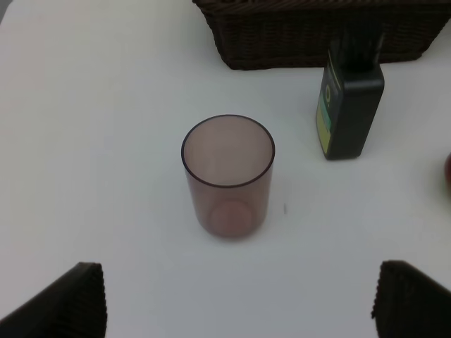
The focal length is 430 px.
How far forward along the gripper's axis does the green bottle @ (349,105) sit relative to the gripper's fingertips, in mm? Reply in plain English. The approach depth from the fingertips to the green bottle @ (349,105) is about 264 millimeters.
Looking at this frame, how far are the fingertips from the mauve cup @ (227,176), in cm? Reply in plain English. The distance from the fingertips to the mauve cup @ (227,176) is 25.3 centimeters.
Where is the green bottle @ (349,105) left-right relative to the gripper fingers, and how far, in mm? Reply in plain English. Taken left-right from the claw, the green bottle @ (349,105) is located 103 millimeters to the right.
